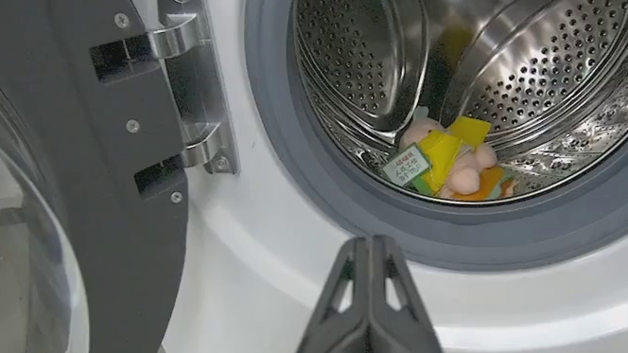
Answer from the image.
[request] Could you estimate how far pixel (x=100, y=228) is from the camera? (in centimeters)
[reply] 28.6 cm.
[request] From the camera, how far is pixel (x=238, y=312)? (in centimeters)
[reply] 43.2 cm.
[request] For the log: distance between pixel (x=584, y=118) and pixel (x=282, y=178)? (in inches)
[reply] 18.6 in.
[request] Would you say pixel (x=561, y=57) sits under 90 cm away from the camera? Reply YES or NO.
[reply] YES.
